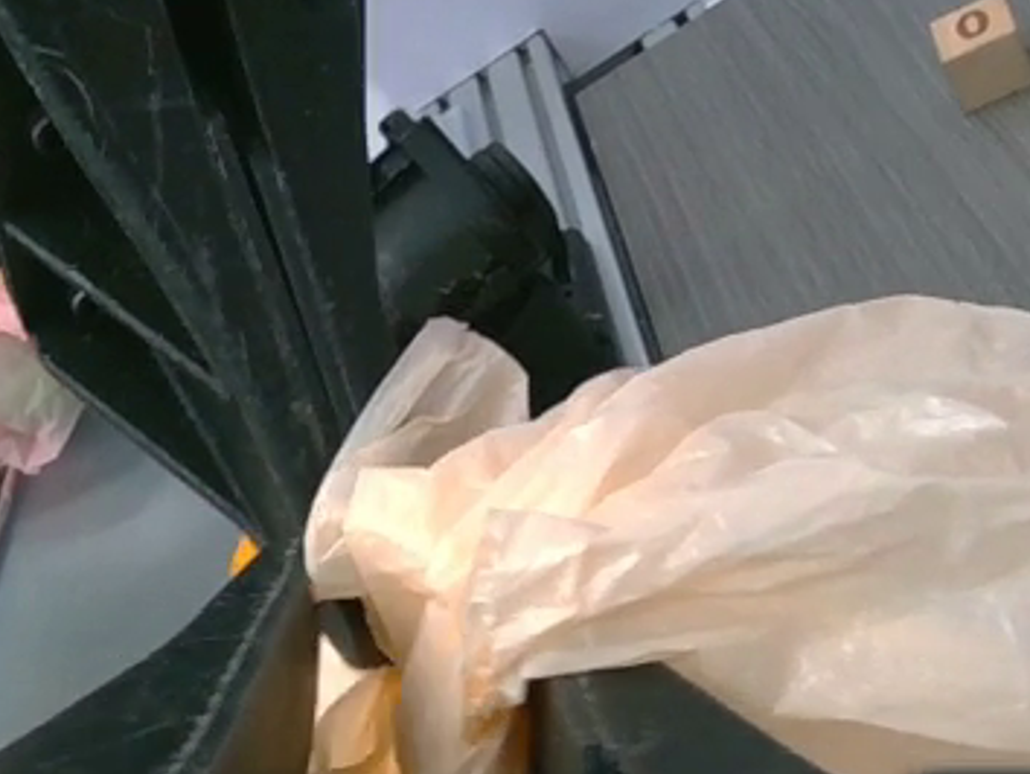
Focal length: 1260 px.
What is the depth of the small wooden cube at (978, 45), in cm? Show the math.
True span ≈ 3.9 cm
Endpoints: (963, 8), (1001, 96)
Apparent span = √((1001 - 963)² + (96 - 8)²) = 96 px
Distance from the camera = focal length · true span / apparent span = 1260 · 3.9 / 96 = 51.2 cm
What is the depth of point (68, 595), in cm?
72.2
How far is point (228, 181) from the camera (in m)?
0.145
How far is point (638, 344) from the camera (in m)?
0.553
